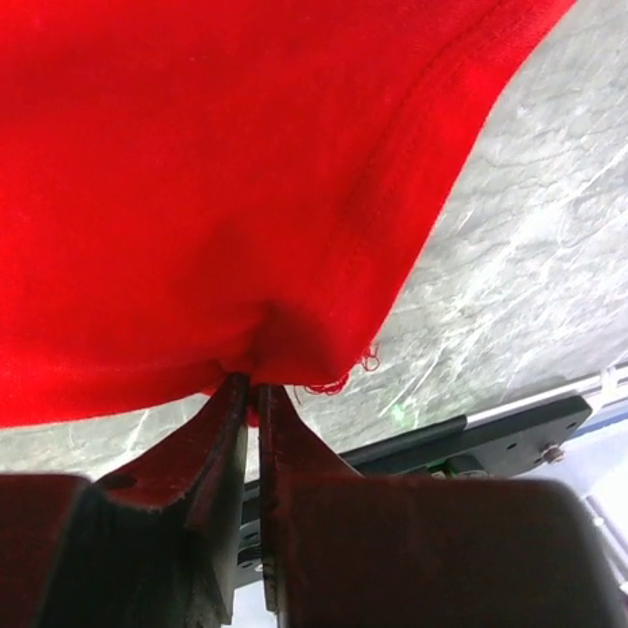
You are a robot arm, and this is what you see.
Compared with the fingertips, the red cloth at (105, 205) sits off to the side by 0.026m to the left.
